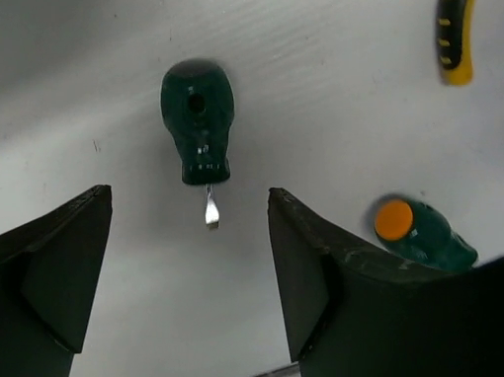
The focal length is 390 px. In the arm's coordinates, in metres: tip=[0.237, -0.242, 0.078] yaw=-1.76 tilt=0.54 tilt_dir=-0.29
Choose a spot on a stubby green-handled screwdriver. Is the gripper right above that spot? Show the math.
Stubby green-handled screwdriver: at (197, 96)
Where the gripper would land: (186, 161)
Error right in the picture ≈ 0.005 m
Error up in the picture ≈ 0.032 m
Picture right, in the arm's axes = (cos(yaw), sin(yaw)) = (cos(-1.76), sin(-1.76)) = (-0.188, -0.982)
Picture up, in the arm's axes = (-sin(yaw), cos(yaw)) = (0.982, -0.188)
Move = error right × picture right + error up × picture up = 0.005 × (-0.188, -0.982) + 0.032 × (0.982, -0.188) = (0.030, -0.011) m
New position = tip + move = (0.237, -0.242) + (0.030, -0.011) = (0.267, -0.253) m
Length of the move = √(0.030² + (-0.011)²) = 0.032 m
Lined up (within 0.02 m)? 0.032 ≥ 0.02, so no
